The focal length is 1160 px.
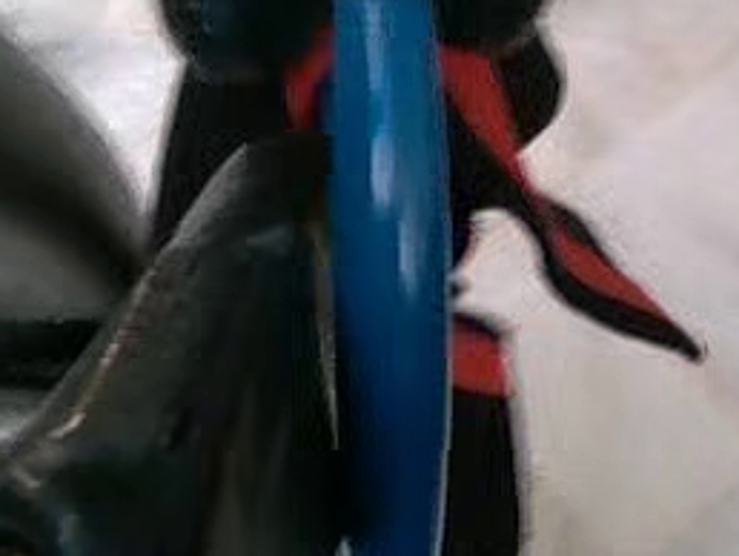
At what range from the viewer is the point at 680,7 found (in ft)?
3.170

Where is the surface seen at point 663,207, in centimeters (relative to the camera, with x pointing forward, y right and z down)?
(89.5, 23.4, -5.4)

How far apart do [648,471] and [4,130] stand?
590 mm

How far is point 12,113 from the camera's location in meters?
0.359

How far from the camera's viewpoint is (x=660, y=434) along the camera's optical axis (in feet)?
2.743

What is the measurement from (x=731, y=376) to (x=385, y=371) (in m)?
0.813

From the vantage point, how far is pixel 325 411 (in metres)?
0.084

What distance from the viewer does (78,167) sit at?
391mm

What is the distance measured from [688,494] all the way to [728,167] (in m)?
0.266

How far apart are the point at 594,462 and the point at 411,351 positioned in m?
0.772

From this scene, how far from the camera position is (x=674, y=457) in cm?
82.9

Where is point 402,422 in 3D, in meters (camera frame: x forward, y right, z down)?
(0.087, 0.003, 0.010)

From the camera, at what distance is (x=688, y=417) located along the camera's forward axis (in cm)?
83.9

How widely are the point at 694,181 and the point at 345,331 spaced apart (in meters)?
0.863

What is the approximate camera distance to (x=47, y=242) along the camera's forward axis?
1.284ft

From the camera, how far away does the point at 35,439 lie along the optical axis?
72 millimetres

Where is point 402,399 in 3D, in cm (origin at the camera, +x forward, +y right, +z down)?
(8.6, 0.3, 0.9)
